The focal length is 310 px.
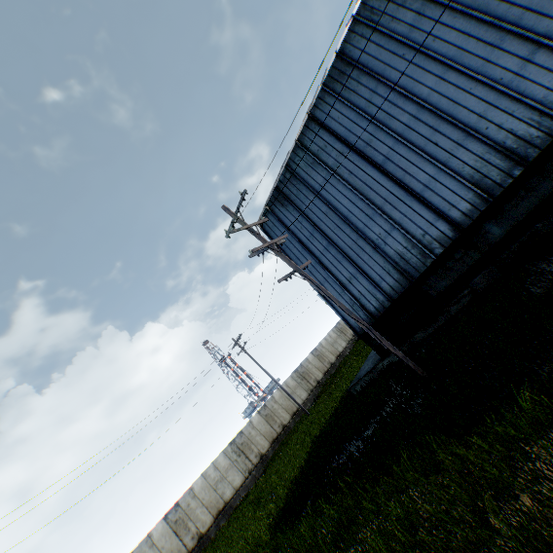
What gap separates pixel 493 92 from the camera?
1107cm

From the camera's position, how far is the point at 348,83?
1465 cm

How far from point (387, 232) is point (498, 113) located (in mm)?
5723

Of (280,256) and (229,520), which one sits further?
(229,520)

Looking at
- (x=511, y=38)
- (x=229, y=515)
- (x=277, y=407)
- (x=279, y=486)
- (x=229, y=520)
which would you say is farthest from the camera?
(x=277, y=407)

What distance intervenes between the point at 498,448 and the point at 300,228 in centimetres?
1446

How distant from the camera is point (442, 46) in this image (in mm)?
11844

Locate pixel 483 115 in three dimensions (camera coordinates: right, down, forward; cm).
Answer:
(743, -579, 1137)

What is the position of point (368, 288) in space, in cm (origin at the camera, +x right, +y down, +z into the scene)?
(467, 60, 1587)

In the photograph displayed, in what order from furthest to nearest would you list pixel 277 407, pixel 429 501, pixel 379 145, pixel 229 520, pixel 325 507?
pixel 277 407
pixel 229 520
pixel 379 145
pixel 325 507
pixel 429 501

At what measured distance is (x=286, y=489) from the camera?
14.3 m

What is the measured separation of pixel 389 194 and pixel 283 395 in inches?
970

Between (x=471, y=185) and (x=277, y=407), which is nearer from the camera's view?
(x=471, y=185)

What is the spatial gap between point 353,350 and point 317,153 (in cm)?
2594

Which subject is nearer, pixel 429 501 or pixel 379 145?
pixel 429 501

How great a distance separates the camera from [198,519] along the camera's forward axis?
22.2 metres

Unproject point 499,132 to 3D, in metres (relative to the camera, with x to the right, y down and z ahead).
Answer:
(7.85, -5.05, 11.14)

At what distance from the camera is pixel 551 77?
1001cm

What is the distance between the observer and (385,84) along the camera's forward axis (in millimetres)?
13517

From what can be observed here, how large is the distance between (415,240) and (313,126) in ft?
26.3

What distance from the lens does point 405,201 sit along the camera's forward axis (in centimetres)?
1381

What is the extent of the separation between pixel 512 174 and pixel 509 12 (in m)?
5.18

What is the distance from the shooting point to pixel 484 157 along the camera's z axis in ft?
38.0
